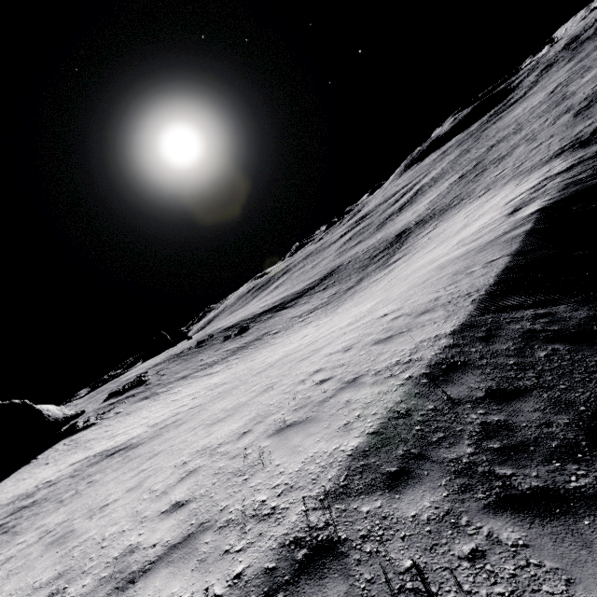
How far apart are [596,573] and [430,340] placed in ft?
16.2

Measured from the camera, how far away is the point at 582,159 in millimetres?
22281

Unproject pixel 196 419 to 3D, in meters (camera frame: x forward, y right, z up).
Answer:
(11.80, -4.04, -4.78)

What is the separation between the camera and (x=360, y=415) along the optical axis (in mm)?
5426

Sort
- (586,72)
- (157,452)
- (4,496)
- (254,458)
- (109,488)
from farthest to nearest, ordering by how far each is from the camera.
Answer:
(586,72) → (4,496) → (157,452) → (109,488) → (254,458)

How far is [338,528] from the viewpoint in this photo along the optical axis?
3.49 meters

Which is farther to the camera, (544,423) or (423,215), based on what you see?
(423,215)

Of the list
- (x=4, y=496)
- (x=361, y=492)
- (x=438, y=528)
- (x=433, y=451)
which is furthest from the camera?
(x=4, y=496)

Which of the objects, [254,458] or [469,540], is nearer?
[469,540]

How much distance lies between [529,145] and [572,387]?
46.9 metres

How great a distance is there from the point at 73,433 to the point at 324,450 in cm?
3007

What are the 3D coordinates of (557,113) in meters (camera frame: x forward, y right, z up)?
(41.75, 36.21, 25.90)

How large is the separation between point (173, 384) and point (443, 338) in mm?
28522

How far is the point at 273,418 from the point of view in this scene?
7168 mm

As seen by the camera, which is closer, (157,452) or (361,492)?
(361,492)

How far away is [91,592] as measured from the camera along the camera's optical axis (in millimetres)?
4246

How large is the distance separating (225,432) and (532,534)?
6623mm

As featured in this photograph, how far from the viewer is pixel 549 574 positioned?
2.63m

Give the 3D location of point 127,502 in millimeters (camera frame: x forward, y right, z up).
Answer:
(6707, -3846, -4580)

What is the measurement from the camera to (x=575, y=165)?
2200cm

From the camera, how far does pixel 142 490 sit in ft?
22.8

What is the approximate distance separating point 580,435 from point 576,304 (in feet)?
15.3

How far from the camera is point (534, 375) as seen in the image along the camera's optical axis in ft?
17.0
